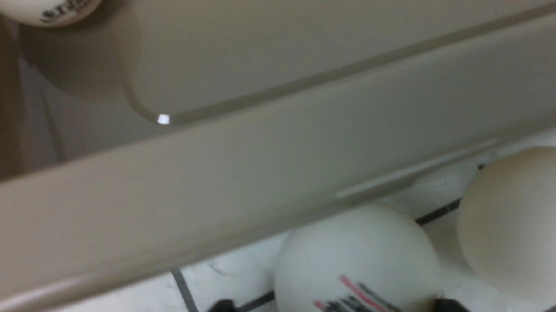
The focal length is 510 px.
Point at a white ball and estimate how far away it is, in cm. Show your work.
Pixel: (543, 213)
Edge pixels: (532, 299), (553, 148)
Size in pixels = sqrt((553 - 532)^2 + (299 - 148)^2) = 152 px
Actual size: about 4.0 cm
Depth = focal length * actual size / size in pixels = 510 * 4.0 / 152 = 13.4 cm
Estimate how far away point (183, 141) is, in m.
0.061
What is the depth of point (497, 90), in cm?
6.6
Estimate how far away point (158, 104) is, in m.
0.161
